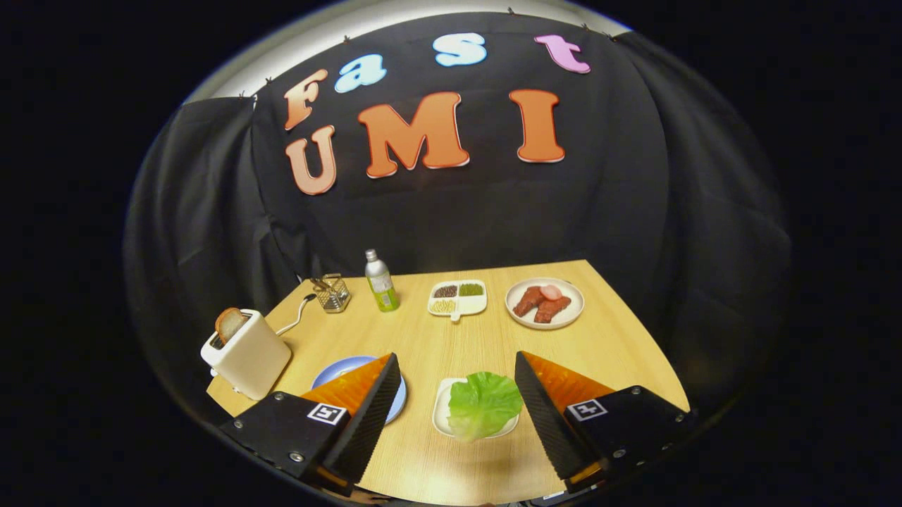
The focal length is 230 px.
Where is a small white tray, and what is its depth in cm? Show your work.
Pixel: (471, 305)
Edges: (427, 303), (487, 299)
Apparent span = √((487 - 427)² + (303 - 299)²) = 60 px
True span ≈ 16.6 cm
Depth = focal length · true span / apparent span = 230 · 16.6 / 60 = 63.6 cm
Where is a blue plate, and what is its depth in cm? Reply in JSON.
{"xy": [355, 361], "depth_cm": 41.6}
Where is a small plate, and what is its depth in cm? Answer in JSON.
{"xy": [565, 317], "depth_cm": 49.1}
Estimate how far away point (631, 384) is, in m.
0.27
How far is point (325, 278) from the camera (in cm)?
66.5
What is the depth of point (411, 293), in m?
0.71
